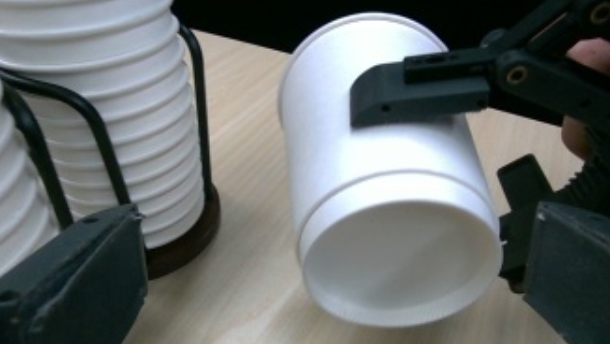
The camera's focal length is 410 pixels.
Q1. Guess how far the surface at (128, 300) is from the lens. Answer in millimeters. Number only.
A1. 81

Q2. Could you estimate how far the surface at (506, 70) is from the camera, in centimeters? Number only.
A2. 11.2

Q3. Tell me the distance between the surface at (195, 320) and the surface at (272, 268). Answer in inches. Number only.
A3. 2.2

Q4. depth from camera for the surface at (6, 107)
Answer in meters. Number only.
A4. 0.157

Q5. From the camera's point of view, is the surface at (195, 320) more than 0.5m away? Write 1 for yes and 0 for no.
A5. 0

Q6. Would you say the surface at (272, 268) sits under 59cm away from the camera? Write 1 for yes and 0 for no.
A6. 1

